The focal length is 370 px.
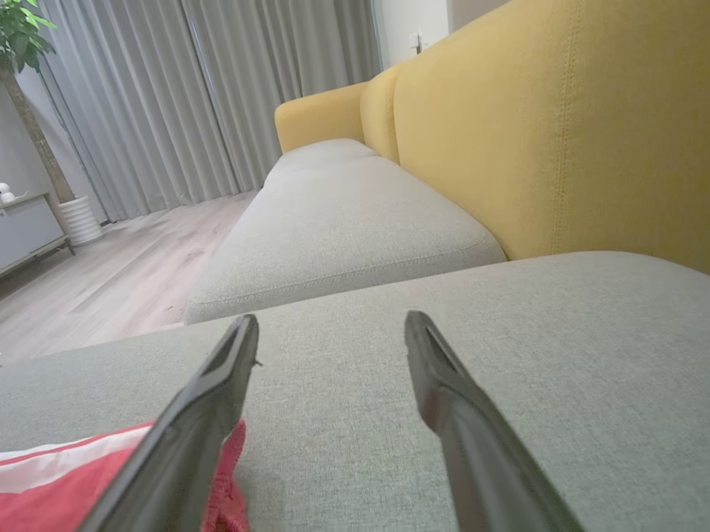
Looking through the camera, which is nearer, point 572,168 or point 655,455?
point 655,455

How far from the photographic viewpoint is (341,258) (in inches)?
23.48

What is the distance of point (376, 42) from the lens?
3348 mm

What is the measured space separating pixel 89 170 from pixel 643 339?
4.384 metres

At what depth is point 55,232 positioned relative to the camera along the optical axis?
8.172ft

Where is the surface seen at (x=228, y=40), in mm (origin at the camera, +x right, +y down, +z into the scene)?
(-1101, -1969, 3218)

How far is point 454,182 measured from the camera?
33.80 inches

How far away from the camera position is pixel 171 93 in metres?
3.312

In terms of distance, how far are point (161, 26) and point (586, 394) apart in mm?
4039

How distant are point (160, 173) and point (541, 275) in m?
3.910

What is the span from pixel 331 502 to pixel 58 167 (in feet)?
12.093

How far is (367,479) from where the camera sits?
0.636ft

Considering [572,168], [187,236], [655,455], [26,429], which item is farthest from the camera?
[187,236]

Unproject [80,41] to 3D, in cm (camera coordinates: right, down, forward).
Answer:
(-240.1, -198.2, 308.1)

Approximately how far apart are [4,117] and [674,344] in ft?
12.796

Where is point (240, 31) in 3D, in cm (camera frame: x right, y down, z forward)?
(-99.0, -203.0, 320.4)

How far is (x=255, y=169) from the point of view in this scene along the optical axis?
3.616m

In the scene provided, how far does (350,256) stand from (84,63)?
12.923 ft

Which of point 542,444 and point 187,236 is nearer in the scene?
point 542,444

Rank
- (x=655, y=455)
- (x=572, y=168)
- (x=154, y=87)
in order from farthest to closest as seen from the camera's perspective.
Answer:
1. (x=154, y=87)
2. (x=572, y=168)
3. (x=655, y=455)

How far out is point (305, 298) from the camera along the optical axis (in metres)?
0.577

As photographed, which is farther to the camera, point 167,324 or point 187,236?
point 187,236

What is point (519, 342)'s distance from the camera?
285 mm
